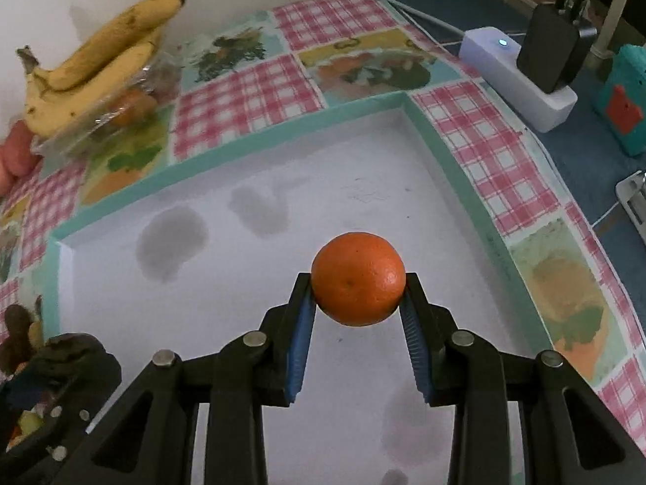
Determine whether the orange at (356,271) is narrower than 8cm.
Yes.
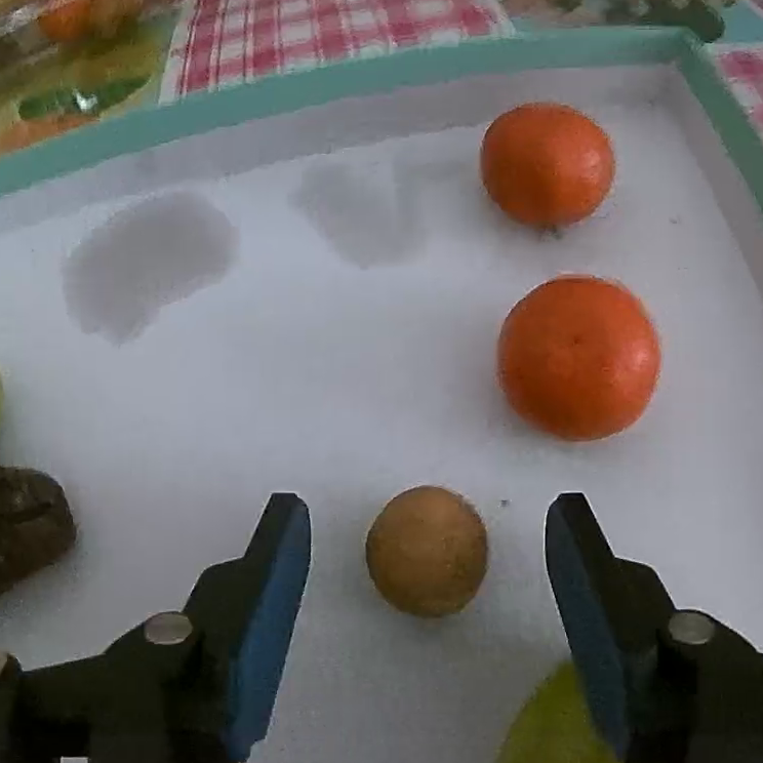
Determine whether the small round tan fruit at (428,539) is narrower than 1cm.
No.
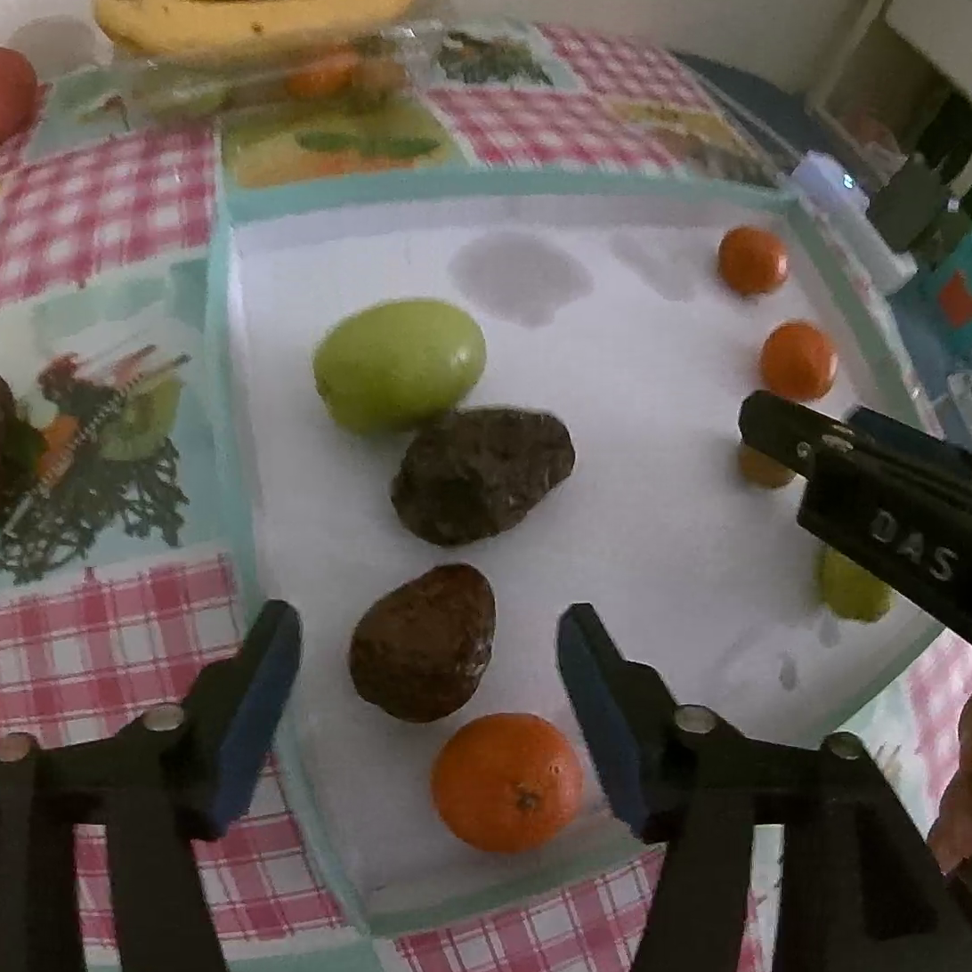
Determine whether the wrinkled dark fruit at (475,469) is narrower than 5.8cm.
Yes.
